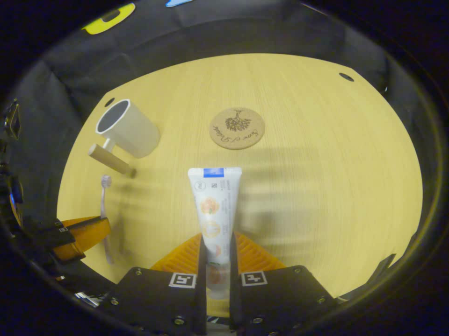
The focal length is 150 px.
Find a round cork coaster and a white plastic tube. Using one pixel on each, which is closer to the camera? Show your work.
Round cork coaster: pixel (237, 126), depth ≈ 23.6 cm
White plastic tube: pixel (214, 181), depth ≈ 10.0 cm
Depths: 10.0 < 23.6
Answer: white plastic tube
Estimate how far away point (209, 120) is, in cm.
25.6
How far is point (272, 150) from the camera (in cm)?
20.9
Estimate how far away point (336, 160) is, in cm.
17.9
